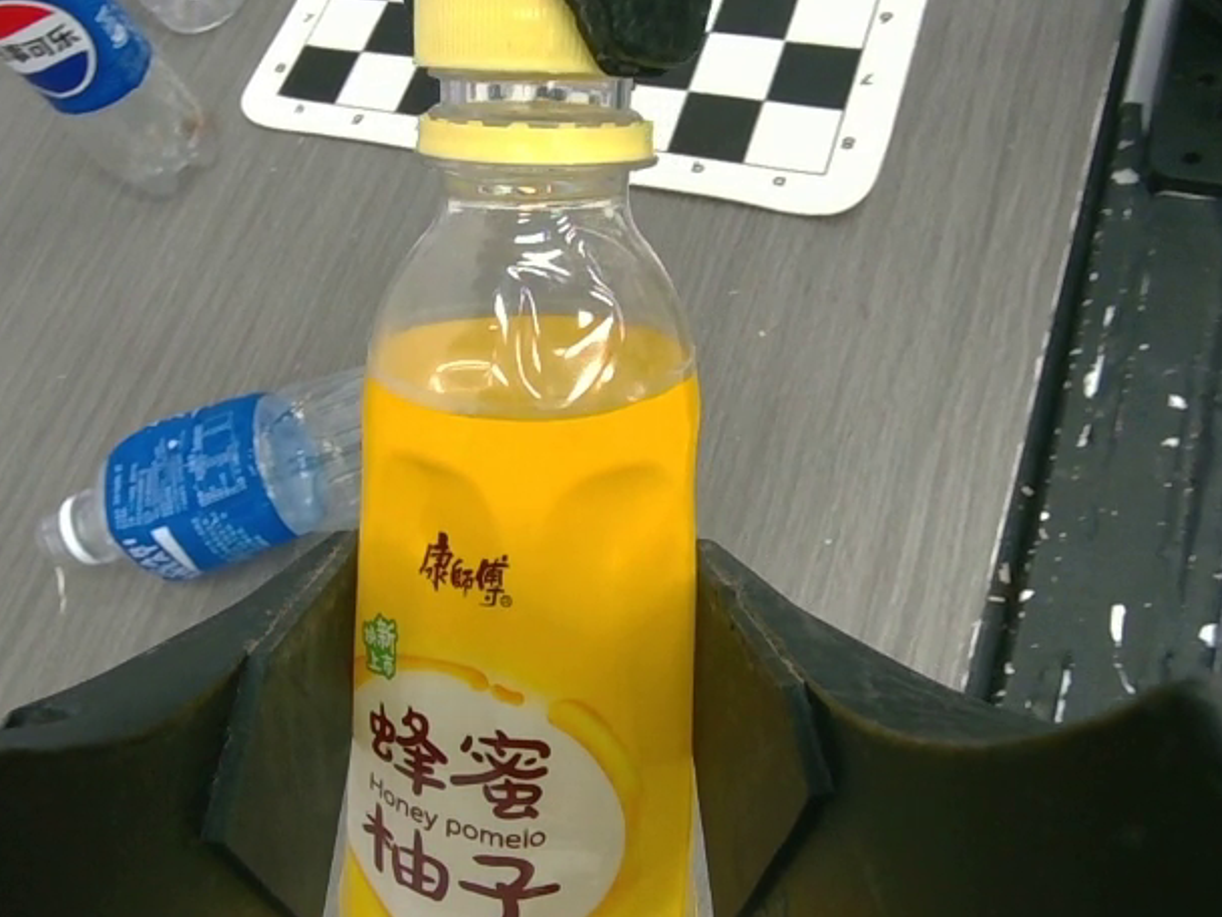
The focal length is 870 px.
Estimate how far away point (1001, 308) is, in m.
0.350
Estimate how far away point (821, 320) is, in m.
0.366
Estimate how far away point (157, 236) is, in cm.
46.5
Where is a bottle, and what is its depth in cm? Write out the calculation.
Pixel: (517, 793)
Edge pixels: (363, 441), (697, 446)
Size in the image = √((697 - 363)² + (446 - 441)²) = 334 px
Physical size ≈ 4.5 cm
Depth = focal length × physical size / size in the image = 870 × 4.5 / 334 = 11.7 cm
